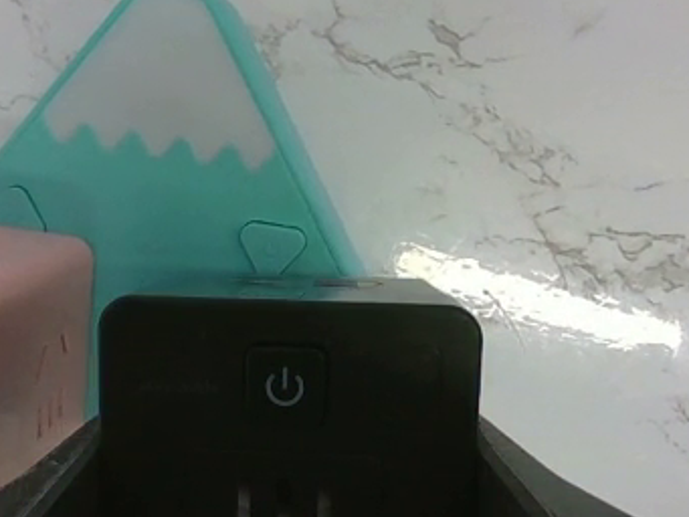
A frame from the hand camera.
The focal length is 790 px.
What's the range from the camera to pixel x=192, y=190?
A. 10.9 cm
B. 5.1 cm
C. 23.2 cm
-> C
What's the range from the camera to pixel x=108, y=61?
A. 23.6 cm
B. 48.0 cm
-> A
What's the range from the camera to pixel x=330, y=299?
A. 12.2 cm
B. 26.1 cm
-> A
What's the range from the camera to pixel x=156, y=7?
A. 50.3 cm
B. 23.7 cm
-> B
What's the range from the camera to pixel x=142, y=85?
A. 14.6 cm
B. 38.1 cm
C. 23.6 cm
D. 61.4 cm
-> C
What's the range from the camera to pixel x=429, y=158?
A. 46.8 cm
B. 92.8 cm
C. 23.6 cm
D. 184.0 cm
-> C
